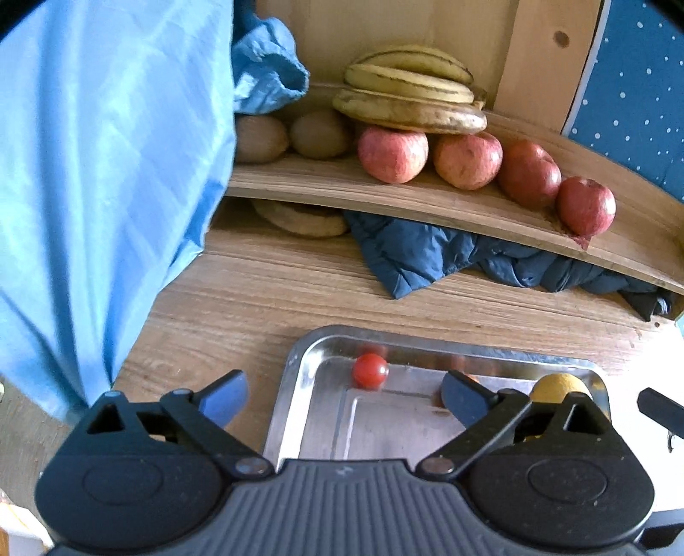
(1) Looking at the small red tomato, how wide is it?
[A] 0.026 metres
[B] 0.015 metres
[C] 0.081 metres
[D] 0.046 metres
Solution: A
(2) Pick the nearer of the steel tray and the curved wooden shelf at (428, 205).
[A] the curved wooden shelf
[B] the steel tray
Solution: B
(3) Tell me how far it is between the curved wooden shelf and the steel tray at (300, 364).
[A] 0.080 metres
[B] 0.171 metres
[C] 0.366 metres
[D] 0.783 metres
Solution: B
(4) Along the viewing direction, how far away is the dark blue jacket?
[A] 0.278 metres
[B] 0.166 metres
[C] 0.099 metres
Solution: A
